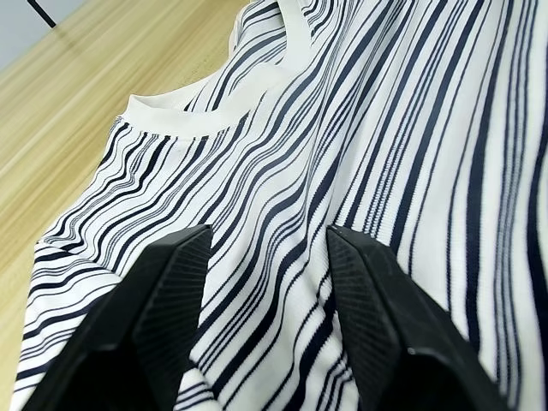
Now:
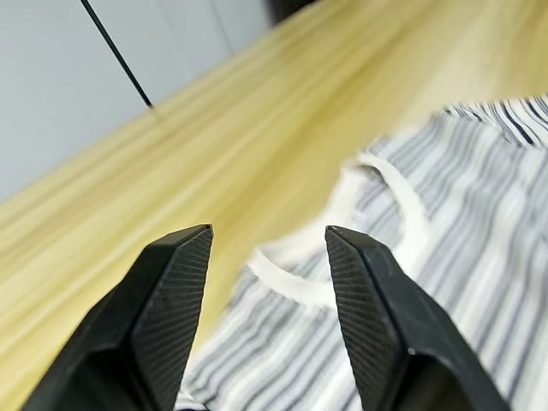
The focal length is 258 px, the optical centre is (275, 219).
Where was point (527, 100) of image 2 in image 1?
out of view
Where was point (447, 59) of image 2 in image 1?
out of view
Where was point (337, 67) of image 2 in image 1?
out of view
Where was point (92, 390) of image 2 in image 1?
on the gripper
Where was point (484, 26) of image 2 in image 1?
out of view
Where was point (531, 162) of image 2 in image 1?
out of view
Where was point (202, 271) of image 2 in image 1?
on the gripper
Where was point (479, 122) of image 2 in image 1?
out of view
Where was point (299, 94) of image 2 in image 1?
out of view
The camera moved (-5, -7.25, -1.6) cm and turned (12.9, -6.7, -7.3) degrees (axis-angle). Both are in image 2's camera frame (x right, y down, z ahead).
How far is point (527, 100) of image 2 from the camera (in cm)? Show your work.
Same point in image 1: out of view, so can't triangulate
Depth ~ 25.1 cm
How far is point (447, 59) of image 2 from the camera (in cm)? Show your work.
Same point in image 1: out of view, so can't triangulate
Depth ~ 36.9 cm
